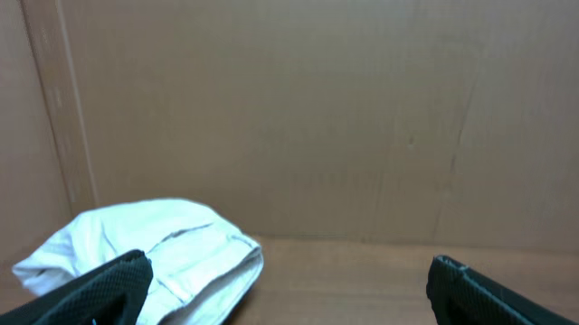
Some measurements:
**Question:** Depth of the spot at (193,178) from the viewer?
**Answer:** 66.8 cm.

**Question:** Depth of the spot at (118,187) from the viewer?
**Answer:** 69.1 cm.

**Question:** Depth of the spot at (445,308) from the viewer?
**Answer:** 8.6 cm.

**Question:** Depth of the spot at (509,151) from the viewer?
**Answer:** 60.8 cm.

